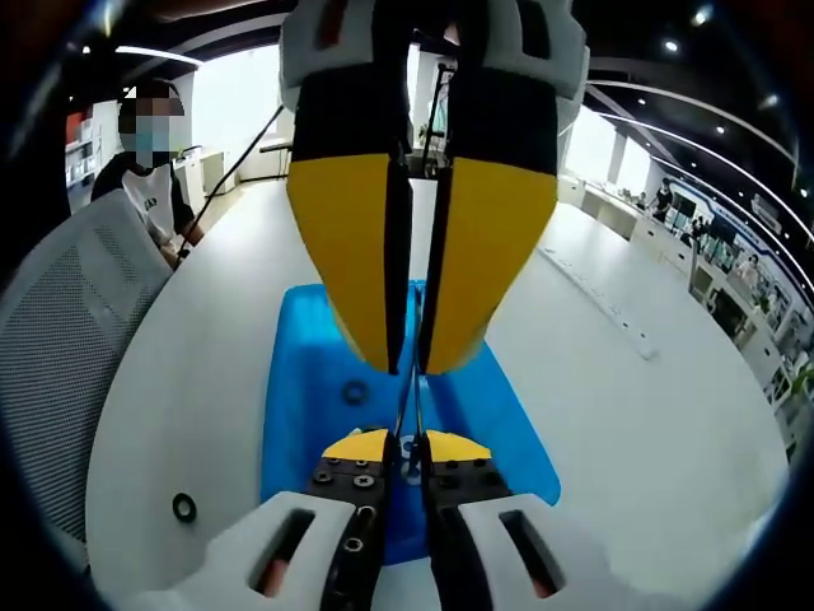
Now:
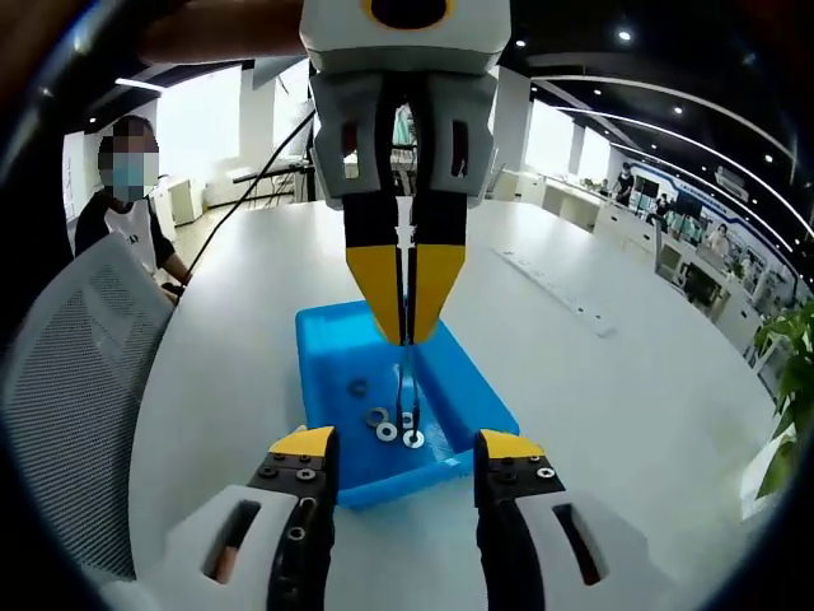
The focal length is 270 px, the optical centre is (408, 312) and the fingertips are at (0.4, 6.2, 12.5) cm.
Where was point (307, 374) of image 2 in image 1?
[282, 368]
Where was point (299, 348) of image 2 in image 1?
[278, 333]
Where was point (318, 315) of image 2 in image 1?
[315, 294]
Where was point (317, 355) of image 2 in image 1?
[306, 345]
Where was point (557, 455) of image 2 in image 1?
[575, 487]
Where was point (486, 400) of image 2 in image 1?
[514, 423]
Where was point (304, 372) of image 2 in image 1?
[278, 364]
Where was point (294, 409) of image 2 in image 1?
[264, 408]
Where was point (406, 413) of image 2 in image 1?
[408, 436]
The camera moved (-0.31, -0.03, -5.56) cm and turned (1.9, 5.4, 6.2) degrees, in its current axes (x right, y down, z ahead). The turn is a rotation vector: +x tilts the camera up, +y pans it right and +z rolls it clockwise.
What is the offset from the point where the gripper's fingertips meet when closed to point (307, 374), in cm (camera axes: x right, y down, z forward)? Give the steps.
In image 1: (282, 368)
Lens distortion: small
With the camera's turn undone = (282, 368) rotated by (-1.9, -5.4, -6.2) degrees = (256, 396)
Parallax in x = 256 − 307 = -51 px
Pixels from centre = 256 − 408 = -152 px
Depth = (focal length × move right − pixels from centre × move ahead) / parallax = (270 × (-0.31) − (-152) × (-5.56)) / (-51) = (-83.7 − 845.12) / (-51) = -928.82 / (-51) = 18.2 cm
Right of the camera ≈ -7.3 cm
Down from the camera ≈ 4.5 cm
Offset = (right, down, depth) − fingertips = (-7.3, 4.5, 18.2) − (0.4, 6.2, 12.5) = (-7.7, -1.7, 5.7) cm
Would closing now pinch that exact spot? no
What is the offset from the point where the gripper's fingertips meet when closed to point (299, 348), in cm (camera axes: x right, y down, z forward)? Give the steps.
In image 1: (278, 333)
Lens distortion: small
With the camera's turn undone = (278, 333) rotated by (-1.9, -5.4, -6.2) degrees = (248, 360)
Parallax in x = 248 − 299 = -51 px
Pixels from centre = 248 − 408 = -160 px
Depth = (focal length × move right − pixels from centre × move ahead) / parallax = (270 × (-0.31) − (-160) × (-5.56)) / (-51) = (-83.7 − 889.6) / (-51) = -973.3 / (-51) = 19.1 cm
Right of the camera ≈ -8.2 cm
Down from the camera ≈ 2.7 cm
Offset = (right, down, depth) − fingertips = (-8.2, 2.7, 19.1) − (0.4, 6.2, 12.5) = (-8.6, -3.5, 6.6) cm
Would closing now pinch that exact spot? no
